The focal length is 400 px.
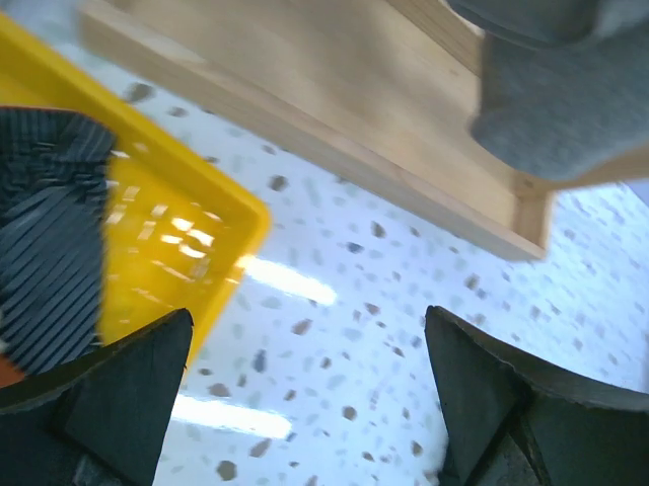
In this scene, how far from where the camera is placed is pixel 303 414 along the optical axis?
39.7 centimetres

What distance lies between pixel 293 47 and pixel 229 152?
0.426ft

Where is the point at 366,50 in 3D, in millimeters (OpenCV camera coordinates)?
(40, -221, 442)

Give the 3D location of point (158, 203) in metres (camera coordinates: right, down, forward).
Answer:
(-0.144, -0.036, 0.329)

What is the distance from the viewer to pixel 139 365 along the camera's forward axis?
0.344 ft

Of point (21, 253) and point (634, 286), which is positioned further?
point (634, 286)

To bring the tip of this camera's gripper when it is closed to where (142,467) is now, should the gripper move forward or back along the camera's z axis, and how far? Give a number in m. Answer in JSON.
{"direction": "back", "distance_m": 0.042}

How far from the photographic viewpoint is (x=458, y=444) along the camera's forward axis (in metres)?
0.113

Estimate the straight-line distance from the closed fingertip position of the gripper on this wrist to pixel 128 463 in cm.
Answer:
7.2

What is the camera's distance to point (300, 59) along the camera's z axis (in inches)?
15.67

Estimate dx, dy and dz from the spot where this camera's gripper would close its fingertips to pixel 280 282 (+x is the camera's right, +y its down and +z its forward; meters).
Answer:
(-0.041, 0.012, 0.239)

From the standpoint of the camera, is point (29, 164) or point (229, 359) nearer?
point (29, 164)

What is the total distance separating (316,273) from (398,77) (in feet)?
0.833

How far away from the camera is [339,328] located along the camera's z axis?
421mm

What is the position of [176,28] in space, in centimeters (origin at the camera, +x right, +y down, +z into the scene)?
(-13.2, -18.7, 33.6)

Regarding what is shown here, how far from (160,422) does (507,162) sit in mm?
281

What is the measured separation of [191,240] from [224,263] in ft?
0.154

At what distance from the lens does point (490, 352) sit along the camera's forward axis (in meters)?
0.096

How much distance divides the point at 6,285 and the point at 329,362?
28.2 centimetres

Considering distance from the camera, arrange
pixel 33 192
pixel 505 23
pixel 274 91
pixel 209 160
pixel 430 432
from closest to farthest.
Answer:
pixel 505 23 < pixel 33 192 < pixel 209 160 < pixel 274 91 < pixel 430 432

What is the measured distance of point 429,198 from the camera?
427mm

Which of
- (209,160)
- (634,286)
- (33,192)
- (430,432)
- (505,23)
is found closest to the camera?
(505,23)

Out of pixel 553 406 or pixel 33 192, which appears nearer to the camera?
pixel 553 406

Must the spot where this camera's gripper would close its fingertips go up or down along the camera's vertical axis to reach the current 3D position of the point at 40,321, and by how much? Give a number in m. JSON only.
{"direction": "down", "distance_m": 0.023}

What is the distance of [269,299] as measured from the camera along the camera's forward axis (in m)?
0.381

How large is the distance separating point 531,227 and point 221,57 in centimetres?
45.4

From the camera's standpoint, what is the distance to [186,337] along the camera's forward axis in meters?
0.141
